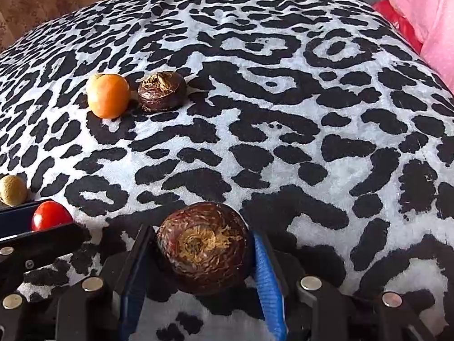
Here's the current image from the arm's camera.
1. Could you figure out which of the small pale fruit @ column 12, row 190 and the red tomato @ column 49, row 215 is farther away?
The small pale fruit.
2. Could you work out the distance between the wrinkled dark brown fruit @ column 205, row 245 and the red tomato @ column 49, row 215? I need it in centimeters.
10.0 centimeters.
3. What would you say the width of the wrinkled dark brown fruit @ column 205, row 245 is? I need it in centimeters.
3.8 centimeters.
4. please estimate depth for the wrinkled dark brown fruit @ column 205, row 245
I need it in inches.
4.1 inches.
